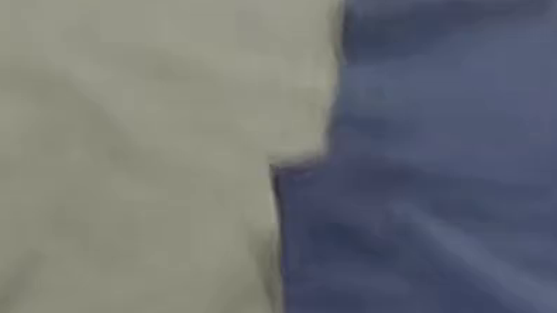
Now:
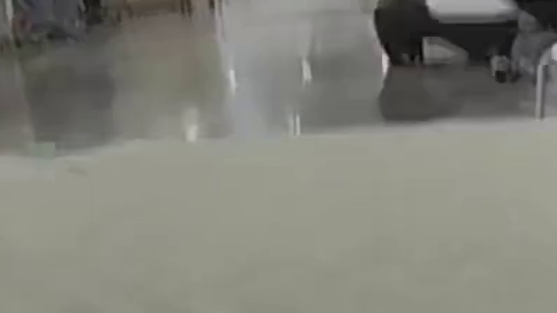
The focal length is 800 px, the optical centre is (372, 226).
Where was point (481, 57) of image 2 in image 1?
out of view
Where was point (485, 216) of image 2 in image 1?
out of view
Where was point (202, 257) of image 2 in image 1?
out of view
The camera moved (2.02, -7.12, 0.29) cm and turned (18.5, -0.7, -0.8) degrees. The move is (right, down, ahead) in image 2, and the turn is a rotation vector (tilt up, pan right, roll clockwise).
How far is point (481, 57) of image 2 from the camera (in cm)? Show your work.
In image 1: out of view, so can't triangulate
Depth by eye ≈ 391.9 cm
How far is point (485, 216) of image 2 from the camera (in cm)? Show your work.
In image 1: out of view, so can't triangulate
Depth by eye ≈ 71.9 cm
